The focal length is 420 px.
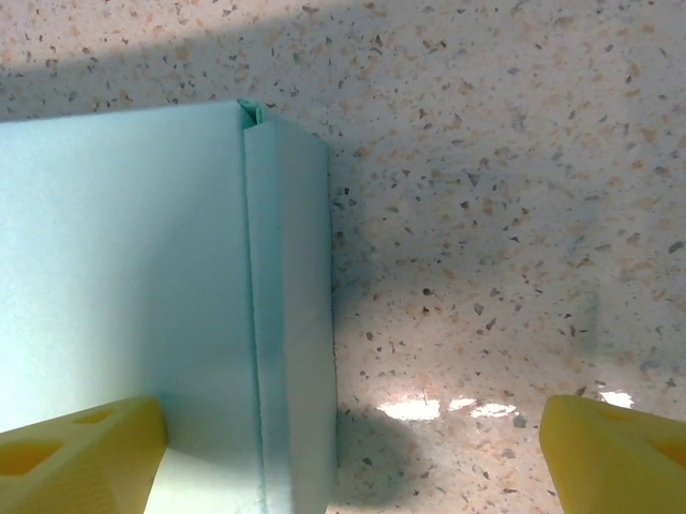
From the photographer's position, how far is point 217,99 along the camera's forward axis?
122mm

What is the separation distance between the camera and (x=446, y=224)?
112mm

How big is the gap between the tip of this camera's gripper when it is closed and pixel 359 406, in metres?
0.034

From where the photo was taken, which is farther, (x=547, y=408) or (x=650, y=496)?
(x=547, y=408)

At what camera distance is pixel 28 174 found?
0.289 feet

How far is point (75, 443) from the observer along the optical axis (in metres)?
0.069

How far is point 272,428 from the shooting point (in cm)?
8.7

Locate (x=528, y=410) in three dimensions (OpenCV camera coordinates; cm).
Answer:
(5.0, 4.1, 11.4)

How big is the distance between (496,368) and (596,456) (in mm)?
41

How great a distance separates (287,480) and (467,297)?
0.063m

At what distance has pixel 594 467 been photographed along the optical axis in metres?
0.074

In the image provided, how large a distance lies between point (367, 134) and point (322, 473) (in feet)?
0.302

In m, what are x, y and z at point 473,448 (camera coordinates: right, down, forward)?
(0.037, 0.053, 0.119)

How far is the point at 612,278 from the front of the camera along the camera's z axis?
0.104 metres

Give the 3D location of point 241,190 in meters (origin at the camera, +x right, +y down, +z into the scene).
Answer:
(-0.020, -0.014, 0.080)

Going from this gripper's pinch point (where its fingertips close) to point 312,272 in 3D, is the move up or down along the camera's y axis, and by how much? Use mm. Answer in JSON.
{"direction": "up", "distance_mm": 32}

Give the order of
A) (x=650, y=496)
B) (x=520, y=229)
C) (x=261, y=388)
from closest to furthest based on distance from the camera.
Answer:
(x=650, y=496), (x=261, y=388), (x=520, y=229)

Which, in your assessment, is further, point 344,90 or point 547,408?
point 344,90

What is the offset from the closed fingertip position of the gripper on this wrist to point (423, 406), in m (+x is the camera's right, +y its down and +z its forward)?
(0.022, 0.007, 0.028)

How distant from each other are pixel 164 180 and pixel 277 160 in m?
0.023

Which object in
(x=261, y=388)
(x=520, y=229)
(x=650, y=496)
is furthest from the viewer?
(x=520, y=229)

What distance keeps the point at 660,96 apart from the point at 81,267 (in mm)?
135

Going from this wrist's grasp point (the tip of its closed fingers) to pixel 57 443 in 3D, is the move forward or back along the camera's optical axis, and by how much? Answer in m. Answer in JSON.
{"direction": "back", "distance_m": 0.023}

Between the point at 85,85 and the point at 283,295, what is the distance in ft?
0.349

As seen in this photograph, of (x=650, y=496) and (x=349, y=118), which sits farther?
(x=349, y=118)

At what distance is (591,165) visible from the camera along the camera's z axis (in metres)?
0.102

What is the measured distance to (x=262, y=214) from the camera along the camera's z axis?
0.264 feet
